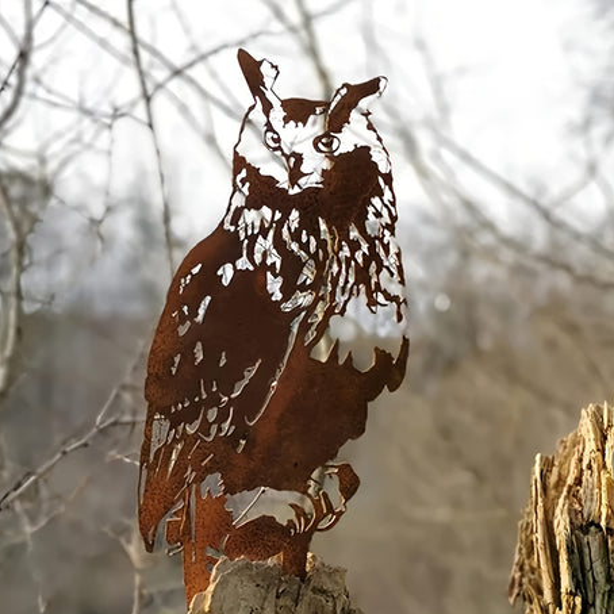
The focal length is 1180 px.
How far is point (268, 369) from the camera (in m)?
0.671
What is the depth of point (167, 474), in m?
0.665
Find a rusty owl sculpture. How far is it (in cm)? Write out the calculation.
Position in the image: (273, 338)
Edges: (188, 602), (342, 87)
Size in pixels = sqrt((342 - 188)^2 + (602 - 87)^2) = 538 px
True size ≈ 30.7 cm
Distance from the camera = focal length * true size / size in pixels = 1180 * 30.7 / 538 = 67.3 cm
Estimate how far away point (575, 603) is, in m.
0.730
